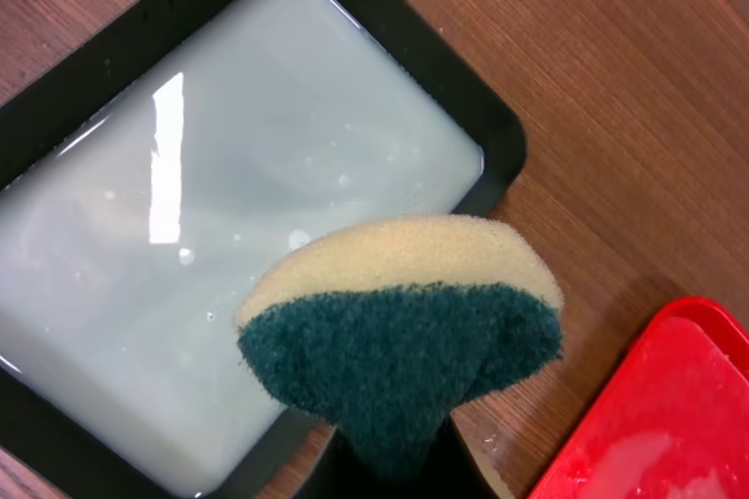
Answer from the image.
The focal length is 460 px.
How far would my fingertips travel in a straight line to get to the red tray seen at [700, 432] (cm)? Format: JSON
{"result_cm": 31.7}
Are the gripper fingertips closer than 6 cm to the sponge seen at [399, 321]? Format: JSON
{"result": true}
